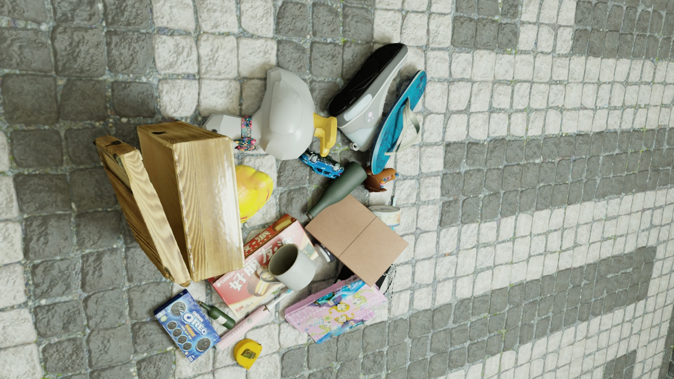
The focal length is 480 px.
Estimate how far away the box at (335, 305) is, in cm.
119.2
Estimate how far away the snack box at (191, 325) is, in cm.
105.8
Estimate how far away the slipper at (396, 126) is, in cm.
117.1
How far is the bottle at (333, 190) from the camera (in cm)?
115.7
